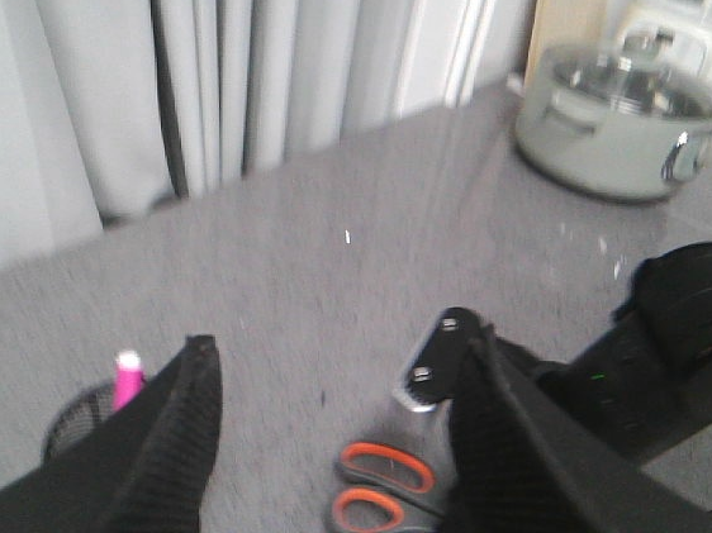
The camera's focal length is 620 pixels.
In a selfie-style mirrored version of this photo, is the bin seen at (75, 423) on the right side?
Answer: yes
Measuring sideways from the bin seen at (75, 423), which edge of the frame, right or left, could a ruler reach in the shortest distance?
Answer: left
